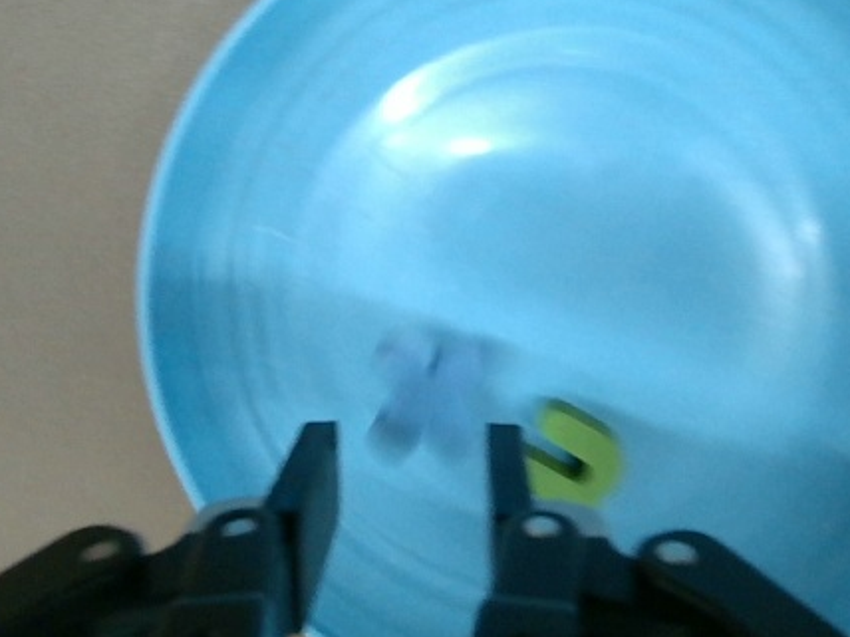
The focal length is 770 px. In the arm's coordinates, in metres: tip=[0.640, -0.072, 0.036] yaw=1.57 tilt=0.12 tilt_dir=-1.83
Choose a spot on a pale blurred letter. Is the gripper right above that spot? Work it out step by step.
Pale blurred letter: at (427, 391)
Spot straight below the gripper: (435, 432)
Error right in the image ≈ -0.002 m
Error up in the image ≈ 0.011 m
Image right, in the arm's axes = (cos(yaw), sin(yaw)) = (cos(1.57), sin(1.57)) = (0.001, 1.000)
Image up, in the arm's axes = (-sin(yaw), cos(yaw)) = (-1.000, 0.001)
Move = error right * image right + error up * image up = -0.002 * (0.001, 1.000) + 0.011 * (-1.000, 0.001) = (-0.011, -0.002) m
Goal = tip + move = (0.640, -0.072) + (-0.011, -0.002) = (0.629, -0.074) m
Distance to move = sqrt((-0.011)^2 + (-0.002)^2) = 0.011 m
Lined up (within 0.02 m)? 0.011 < 0.02, so yes
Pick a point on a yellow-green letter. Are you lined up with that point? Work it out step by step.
Yellow-green letter: at (570, 449)
Spot straight below the gripper: (435, 432)
Error right in the image ≈ 0.035 m
Error up in the image ≈ -0.002 m
Image right, in the arm's axes = (cos(yaw), sin(yaw)) = (cos(1.57), sin(1.57)) = (0.001, 1.000)
Image up, in the arm's axes = (-sin(yaw), cos(yaw)) = (-1.000, 0.001)
Move = error right * image right + error up * image up = 0.035 * (0.001, 1.000) + (-0.002) * (-1.000, 0.001) = (0.002, 0.035) m
Goal = tip + move = (0.640, -0.072) + (0.002, 0.035) = (0.642, -0.037) m
Distance to move = sqrt(0.002^2 + 0.035^2) = 0.035 m
Lined up (within 0.02 m)? 0.035 >= 0.02, so no
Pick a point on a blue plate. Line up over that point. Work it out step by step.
Blue plate: at (610, 78)
Spot straight below the gripper: (435, 432)
Error right in the image ≈ 0.046 m
Error up in the image ≈ 0.091 m
Image right, in the arm's axes = (cos(yaw), sin(yaw)) = (cos(1.57), sin(1.57)) = (0.001, 1.000)
Image up, in the arm's axes = (-sin(yaw), cos(yaw)) = (-1.000, 0.001)
Move = error right * image right + error up * image up = 0.046 * (0.001, 1.000) + 0.091 * (-1.000, 0.001) = (-0.091, 0.046) m
Goal = tip + move = (0.640, -0.072) + (-0.091, 0.046) = (0.549, -0.026) m
Distance to move = sqrt((-0.091)^2 + 0.046^2) = 0.102 m
Lined up before the move (within 0.02 m)? 0.102 >= 0.02, so no
